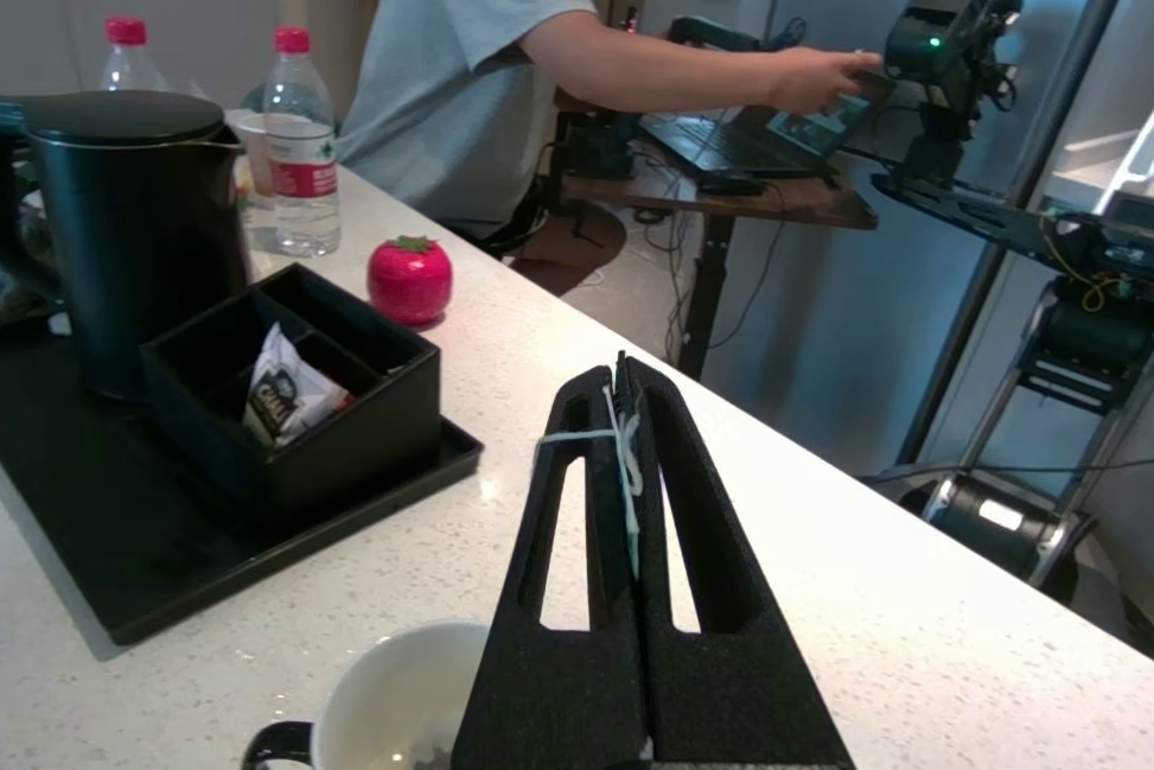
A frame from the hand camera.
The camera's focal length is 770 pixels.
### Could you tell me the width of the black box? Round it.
around 0.16 metres

